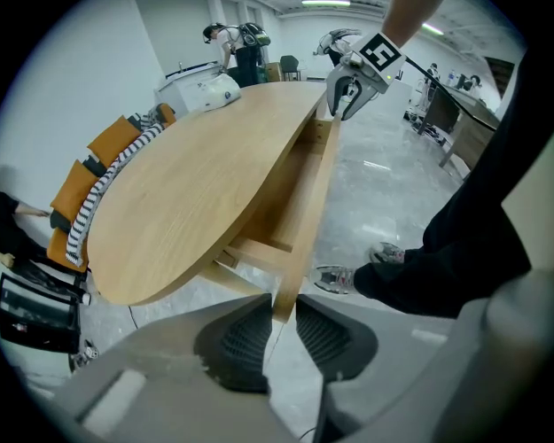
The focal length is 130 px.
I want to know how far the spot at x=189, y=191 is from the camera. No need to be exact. Its depth is about 0.13 meters.
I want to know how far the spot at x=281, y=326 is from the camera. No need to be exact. Its depth is about 0.39 meters.
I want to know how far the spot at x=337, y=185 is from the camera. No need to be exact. Its depth is about 0.69 meters.
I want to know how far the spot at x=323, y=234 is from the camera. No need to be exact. Its depth is about 0.55 meters.
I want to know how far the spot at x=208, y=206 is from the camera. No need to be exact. Its depth is about 0.11 meters.
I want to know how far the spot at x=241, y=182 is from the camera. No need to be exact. Its depth is about 0.12 meters.
